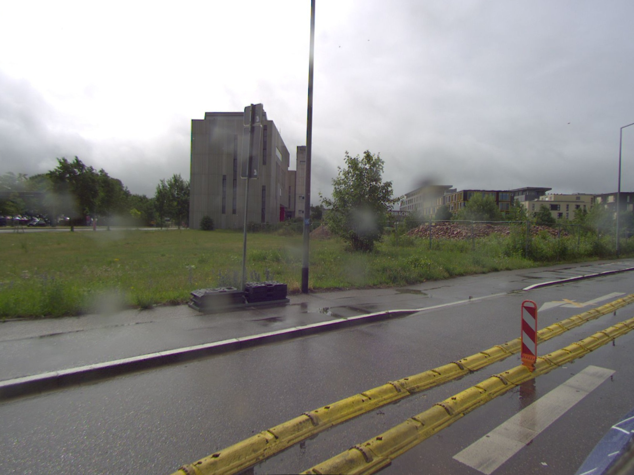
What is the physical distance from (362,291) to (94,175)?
5942 cm

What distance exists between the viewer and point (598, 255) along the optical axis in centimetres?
2436

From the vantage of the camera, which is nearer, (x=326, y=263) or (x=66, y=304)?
(x=66, y=304)

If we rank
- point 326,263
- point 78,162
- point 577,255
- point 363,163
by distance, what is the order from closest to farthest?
point 326,263, point 363,163, point 577,255, point 78,162

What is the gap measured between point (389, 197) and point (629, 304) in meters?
12.4

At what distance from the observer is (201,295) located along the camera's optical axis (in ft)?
21.4

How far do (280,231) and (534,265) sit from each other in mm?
47671

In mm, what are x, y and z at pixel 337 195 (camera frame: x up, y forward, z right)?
(2023, 19745, 1006)

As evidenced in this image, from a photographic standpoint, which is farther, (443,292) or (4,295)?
(443,292)

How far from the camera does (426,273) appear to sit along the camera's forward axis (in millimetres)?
12121

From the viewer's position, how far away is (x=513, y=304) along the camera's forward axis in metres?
8.47

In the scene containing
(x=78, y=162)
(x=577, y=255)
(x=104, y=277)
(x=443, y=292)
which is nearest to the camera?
(x=104, y=277)

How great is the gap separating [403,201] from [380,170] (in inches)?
78.1

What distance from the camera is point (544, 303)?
8603 mm

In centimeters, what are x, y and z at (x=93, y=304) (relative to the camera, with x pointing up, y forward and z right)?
(-104, 625, -359)

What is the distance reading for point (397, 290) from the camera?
1099 cm

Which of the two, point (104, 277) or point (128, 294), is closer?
point (128, 294)

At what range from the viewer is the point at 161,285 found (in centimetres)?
829

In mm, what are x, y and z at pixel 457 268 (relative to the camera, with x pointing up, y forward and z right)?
(-1019, 13545, 4805)

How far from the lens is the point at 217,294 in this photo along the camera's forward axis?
6681 millimetres

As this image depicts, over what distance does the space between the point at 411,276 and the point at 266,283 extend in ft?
17.6

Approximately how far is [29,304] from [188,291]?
8.00 ft

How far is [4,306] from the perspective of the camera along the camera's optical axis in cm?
563
